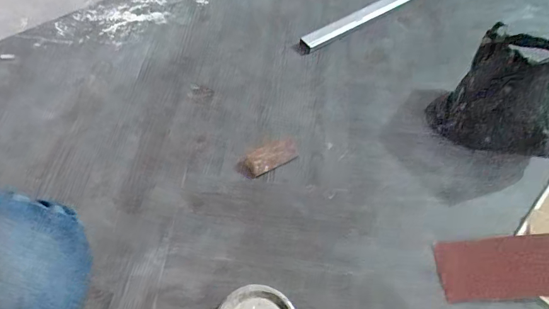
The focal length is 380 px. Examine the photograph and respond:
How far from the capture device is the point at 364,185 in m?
0.727

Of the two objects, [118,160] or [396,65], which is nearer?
[118,160]

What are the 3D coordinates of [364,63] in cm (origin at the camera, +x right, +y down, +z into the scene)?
(21.2, -21.6, 89.8)

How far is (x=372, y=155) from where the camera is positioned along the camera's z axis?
0.765 meters

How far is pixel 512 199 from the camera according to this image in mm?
703

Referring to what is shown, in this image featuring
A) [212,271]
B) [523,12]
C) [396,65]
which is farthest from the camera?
[523,12]

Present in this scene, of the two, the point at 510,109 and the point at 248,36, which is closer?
the point at 510,109

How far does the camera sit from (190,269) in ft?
1.994

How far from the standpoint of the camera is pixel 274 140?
29.51 inches

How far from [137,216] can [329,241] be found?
1.104 ft

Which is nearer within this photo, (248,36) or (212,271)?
(212,271)

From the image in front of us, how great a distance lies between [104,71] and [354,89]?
1.826ft

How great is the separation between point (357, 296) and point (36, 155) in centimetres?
64.3

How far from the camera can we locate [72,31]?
0.867 meters

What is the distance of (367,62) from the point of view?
0.896 meters

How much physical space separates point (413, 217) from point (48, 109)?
76.3cm

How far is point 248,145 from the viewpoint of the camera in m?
0.726

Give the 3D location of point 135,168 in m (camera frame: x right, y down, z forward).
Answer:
(-0.265, 0.028, 0.713)

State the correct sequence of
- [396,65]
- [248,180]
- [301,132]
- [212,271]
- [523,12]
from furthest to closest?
1. [523,12]
2. [396,65]
3. [301,132]
4. [248,180]
5. [212,271]

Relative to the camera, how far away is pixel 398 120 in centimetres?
81.8

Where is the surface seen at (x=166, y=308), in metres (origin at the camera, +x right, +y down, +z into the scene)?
(-0.168, 0.238, 0.576)

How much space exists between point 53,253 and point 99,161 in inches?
19.03

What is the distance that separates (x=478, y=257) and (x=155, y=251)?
539 mm
